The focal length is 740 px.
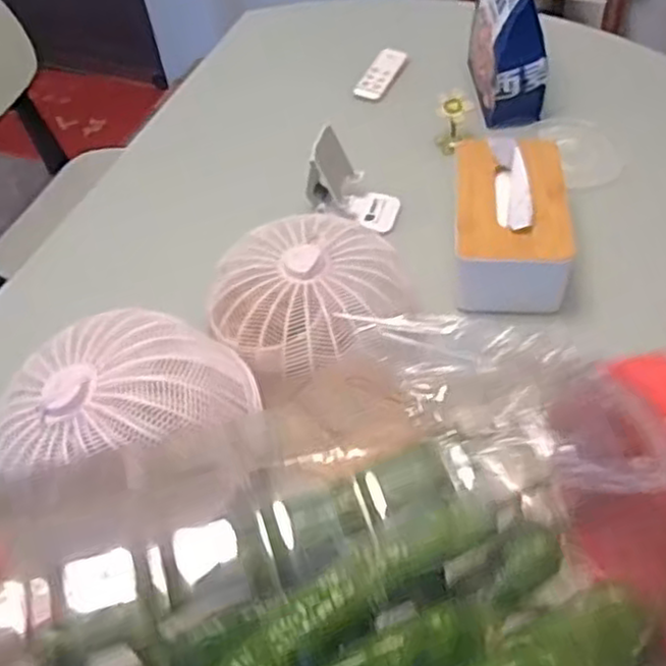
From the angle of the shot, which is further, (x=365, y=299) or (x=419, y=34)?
(x=419, y=34)

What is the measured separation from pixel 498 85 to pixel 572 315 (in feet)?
1.210

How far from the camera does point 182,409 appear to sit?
64.2cm

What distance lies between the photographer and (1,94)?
1.441m

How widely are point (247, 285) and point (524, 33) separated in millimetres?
534

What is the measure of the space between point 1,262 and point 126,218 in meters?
0.566

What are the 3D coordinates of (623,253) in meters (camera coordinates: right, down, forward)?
(0.366, -0.101, 0.912)

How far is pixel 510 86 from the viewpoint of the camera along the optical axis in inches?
40.23

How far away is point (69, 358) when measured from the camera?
67.9 cm

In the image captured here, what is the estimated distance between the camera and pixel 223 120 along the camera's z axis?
111.2cm

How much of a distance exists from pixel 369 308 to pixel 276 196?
0.330m

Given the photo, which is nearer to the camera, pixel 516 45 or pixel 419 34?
pixel 516 45

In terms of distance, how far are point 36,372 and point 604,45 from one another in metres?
1.054

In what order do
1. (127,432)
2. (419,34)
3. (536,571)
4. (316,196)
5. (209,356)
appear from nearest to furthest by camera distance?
(536,571)
(127,432)
(209,356)
(316,196)
(419,34)

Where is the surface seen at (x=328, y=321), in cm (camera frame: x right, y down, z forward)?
(-0.4, -1.3, 75.0)

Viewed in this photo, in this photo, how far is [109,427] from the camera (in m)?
0.635

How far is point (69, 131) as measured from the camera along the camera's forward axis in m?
2.485

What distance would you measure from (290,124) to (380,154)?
150 mm

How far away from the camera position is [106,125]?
2.537 m

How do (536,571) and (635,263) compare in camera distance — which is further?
(635,263)

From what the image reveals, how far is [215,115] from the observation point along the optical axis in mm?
1118

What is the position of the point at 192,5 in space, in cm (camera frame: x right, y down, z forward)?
(-41.3, -96.5, 212.9)

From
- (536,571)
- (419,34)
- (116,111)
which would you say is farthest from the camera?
(116,111)
